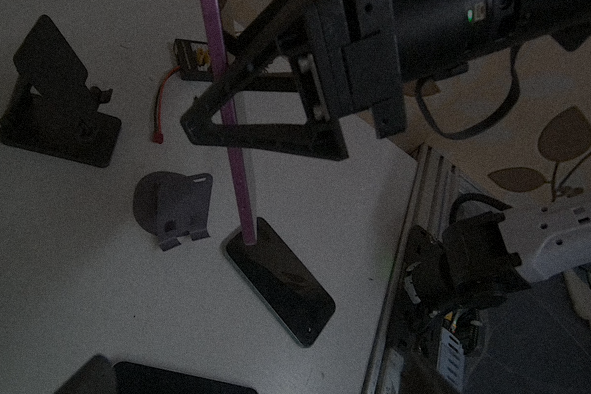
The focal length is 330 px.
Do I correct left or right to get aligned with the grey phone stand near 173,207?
Hmm, left.
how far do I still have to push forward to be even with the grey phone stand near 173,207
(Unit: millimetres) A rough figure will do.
234 millimetres more.
